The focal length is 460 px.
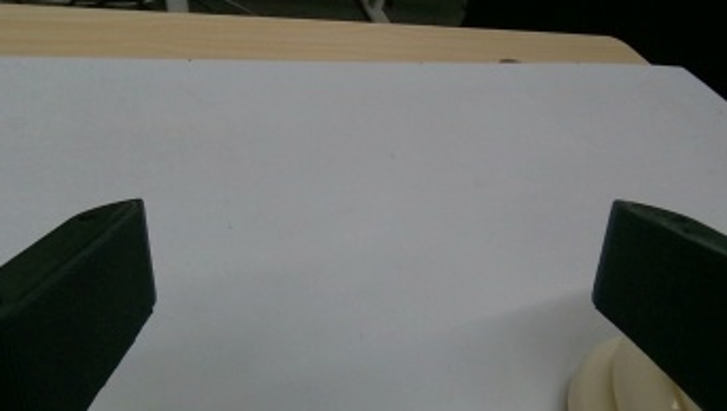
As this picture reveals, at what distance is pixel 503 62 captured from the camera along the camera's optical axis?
49.9cm

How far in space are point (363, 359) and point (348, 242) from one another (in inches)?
2.71

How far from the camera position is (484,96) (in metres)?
0.410

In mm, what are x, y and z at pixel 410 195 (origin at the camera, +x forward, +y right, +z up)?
(304, 30, 6)

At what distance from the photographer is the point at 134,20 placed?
0.371 metres

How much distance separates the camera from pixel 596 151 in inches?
15.90

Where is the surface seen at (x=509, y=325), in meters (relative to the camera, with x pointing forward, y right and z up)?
(0.260, 0.082, -0.067)

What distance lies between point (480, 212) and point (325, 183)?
106 millimetres

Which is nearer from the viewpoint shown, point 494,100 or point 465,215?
point 465,215

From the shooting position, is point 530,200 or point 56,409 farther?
point 530,200

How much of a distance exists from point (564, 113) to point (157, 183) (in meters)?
0.356

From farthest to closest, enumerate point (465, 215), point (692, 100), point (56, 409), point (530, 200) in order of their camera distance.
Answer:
point (692, 100), point (530, 200), point (465, 215), point (56, 409)

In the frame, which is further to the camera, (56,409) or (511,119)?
(511,119)

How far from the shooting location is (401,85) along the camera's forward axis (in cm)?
38.3

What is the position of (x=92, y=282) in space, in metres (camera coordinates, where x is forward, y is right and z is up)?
(0.067, -0.041, -0.012)

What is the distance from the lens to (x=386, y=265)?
0.261 metres

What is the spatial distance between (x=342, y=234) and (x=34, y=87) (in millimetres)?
207

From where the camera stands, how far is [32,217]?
0.217 meters

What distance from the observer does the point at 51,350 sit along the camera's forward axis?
0.060 meters

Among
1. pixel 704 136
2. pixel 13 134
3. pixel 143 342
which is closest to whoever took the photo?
pixel 143 342

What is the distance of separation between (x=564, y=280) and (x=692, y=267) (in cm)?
23.8

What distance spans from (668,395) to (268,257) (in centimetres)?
18.4

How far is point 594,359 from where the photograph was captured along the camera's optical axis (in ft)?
0.754
